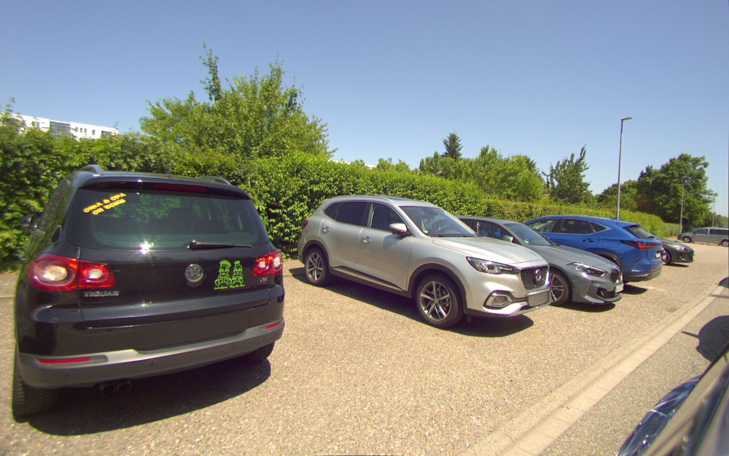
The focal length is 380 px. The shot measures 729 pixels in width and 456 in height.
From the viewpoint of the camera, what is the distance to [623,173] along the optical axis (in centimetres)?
2580

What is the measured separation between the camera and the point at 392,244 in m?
5.50

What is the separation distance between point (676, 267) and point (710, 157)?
7711 cm

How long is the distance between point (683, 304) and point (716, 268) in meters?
9.98

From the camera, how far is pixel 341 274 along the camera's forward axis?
21.0 ft

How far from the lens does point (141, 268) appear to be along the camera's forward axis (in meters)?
2.28

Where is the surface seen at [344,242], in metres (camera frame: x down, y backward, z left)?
(0.31, -6.35, 0.26)

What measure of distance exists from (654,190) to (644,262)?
8142cm

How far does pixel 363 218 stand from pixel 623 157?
87.9ft

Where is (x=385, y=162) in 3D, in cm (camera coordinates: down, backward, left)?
(-727, -4643, -317)

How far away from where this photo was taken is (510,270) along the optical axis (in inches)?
180

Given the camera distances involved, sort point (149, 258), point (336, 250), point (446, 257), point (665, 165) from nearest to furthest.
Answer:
point (149, 258)
point (446, 257)
point (336, 250)
point (665, 165)

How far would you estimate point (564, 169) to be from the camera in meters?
28.9

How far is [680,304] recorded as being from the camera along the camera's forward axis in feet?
24.3

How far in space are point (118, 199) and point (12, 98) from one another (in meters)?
5.61

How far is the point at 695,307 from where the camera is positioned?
23.8ft

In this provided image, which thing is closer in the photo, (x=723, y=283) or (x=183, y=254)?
(x=183, y=254)

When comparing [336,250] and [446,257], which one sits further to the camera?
[336,250]

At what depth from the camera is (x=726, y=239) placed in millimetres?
37799

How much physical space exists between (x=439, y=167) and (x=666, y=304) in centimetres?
1402

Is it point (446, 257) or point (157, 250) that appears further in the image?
point (446, 257)

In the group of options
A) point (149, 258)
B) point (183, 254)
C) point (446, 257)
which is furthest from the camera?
point (446, 257)

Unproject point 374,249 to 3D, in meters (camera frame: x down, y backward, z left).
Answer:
(0.39, -5.79, -0.24)
